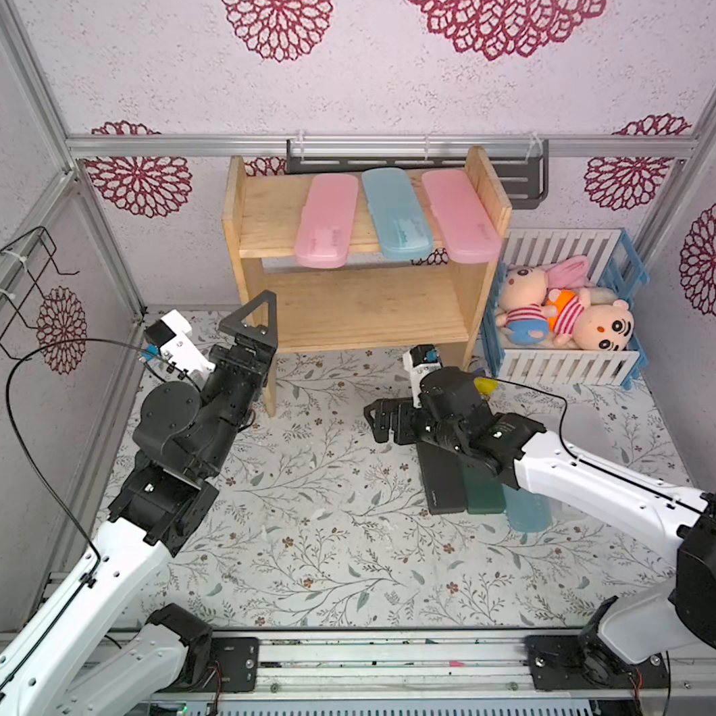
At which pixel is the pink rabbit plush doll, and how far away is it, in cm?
(524, 318), 107.0 cm
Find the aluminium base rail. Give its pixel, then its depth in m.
(544, 673), 0.741 m
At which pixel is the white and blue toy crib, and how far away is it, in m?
(617, 273), 1.154 m
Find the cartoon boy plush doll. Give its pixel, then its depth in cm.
(575, 323), 105.1 cm
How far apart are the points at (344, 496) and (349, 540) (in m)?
0.081
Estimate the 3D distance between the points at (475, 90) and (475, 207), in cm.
28.6
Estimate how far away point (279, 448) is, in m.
1.001
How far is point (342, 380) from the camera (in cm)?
110.6
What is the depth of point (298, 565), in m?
0.855
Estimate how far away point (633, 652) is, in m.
0.614
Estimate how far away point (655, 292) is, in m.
1.130
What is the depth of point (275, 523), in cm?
89.7
